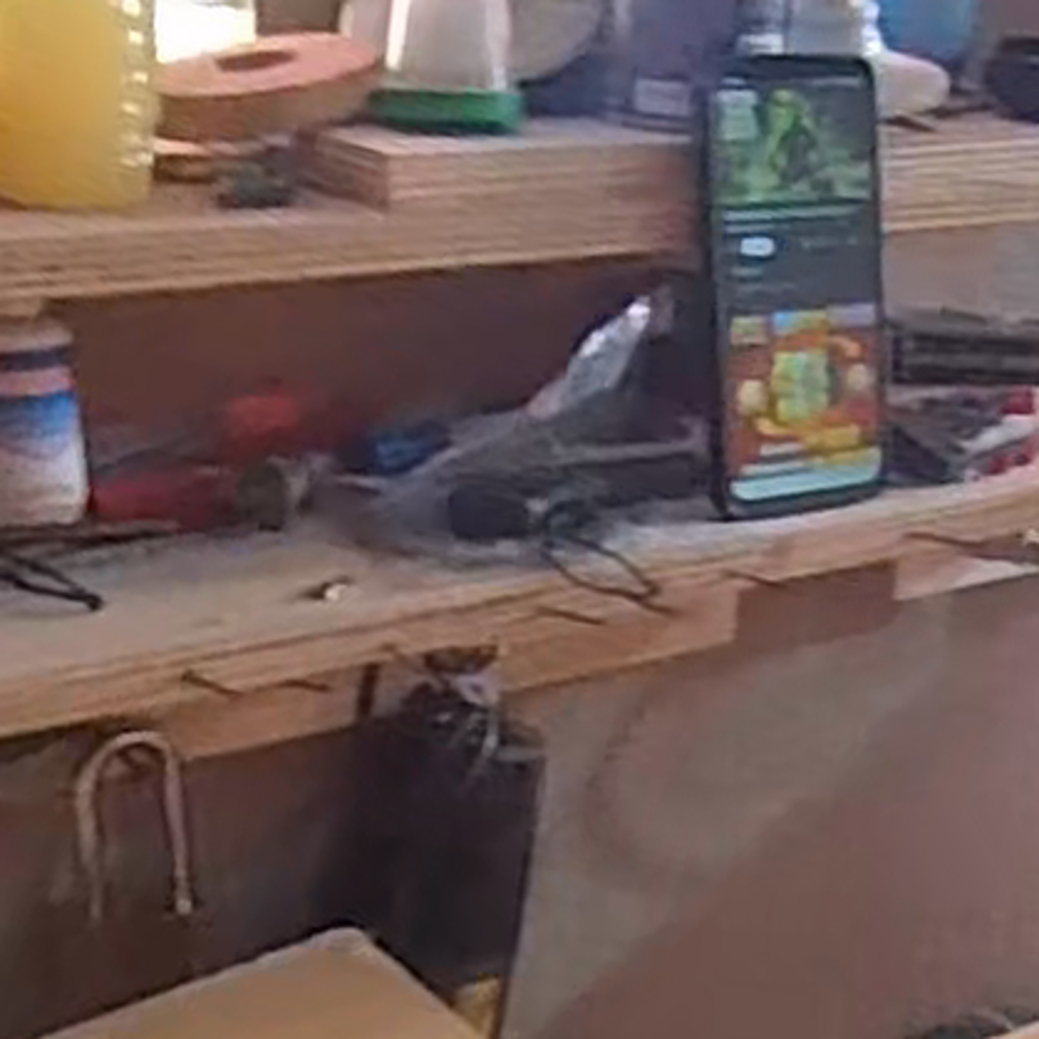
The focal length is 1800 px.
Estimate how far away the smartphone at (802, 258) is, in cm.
66.8
